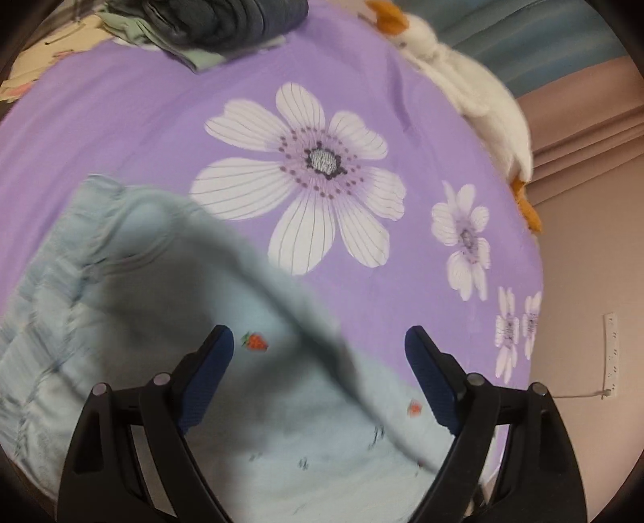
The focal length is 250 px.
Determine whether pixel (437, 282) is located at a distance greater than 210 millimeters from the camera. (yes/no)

Yes.

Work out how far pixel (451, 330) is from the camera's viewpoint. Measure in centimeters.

Approximately 31.4 centimeters.

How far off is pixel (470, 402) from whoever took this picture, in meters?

Approximately 0.060 meters.

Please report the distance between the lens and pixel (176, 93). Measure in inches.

Approximately 6.4 inches.

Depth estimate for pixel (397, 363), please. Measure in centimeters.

Approximately 23.8 centimeters.

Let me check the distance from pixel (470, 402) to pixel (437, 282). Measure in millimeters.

Approximately 280 millimeters.

